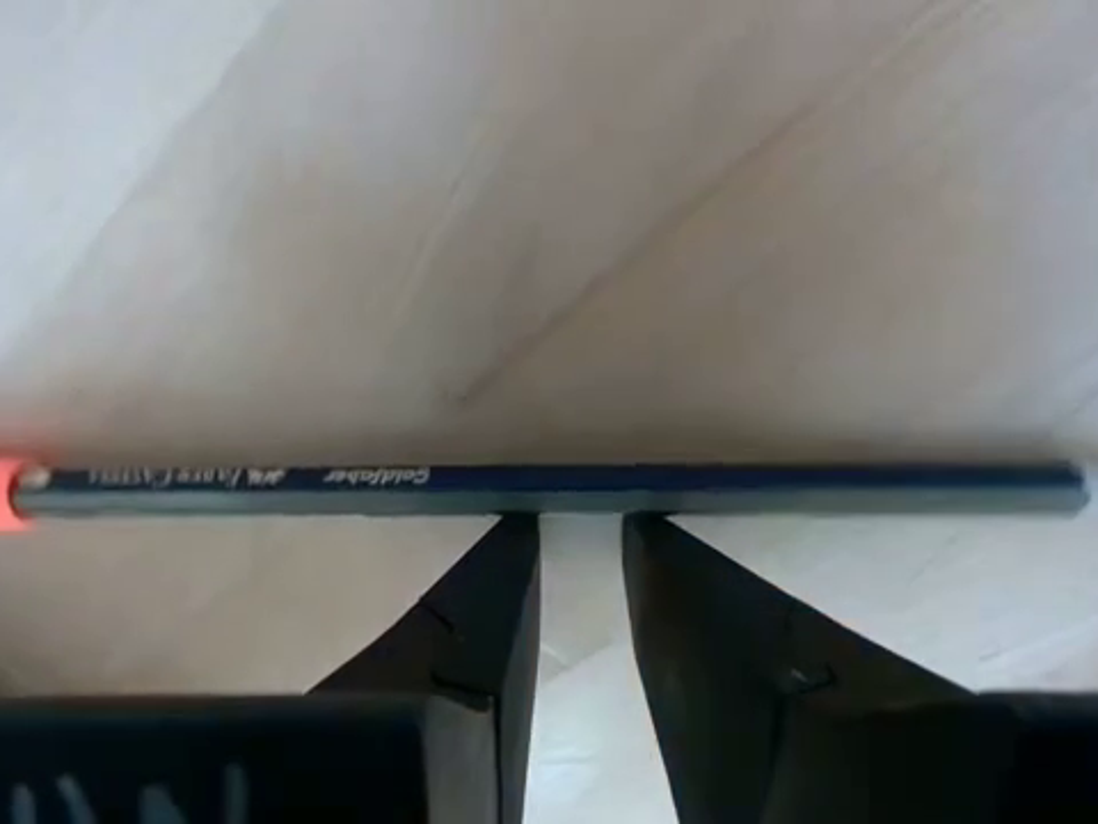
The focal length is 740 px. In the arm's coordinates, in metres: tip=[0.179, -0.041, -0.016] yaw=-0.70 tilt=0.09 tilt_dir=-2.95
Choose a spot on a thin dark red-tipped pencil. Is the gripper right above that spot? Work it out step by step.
Thin dark red-tipped pencil: at (550, 484)
Where the gripper would land: (578, 544)
Gap right in the image ~ -0.005 m
Gap up in the image ~ 0.013 m
Image right, in the arm's axes = (cos(yaw), sin(yaw)) = (cos(-0.70), sin(-0.70)) = (0.765, -0.644)
Image up, in the arm's axes = (-sin(yaw), cos(yaw)) = (0.644, 0.765)
Move = gap right * image right + gap up * image up = -0.005 * (0.765, -0.644) + 0.013 * (0.644, 0.765) = (0.005, 0.013) m
Goal = tip + move = (0.179, -0.041) + (0.005, 0.013) = (0.184, -0.028) m
Length of the move = sqrt(0.005**2 + 0.013**2) = 0.014 m
Lined up (within 0.02 m)? 0.014 < 0.02, so yes
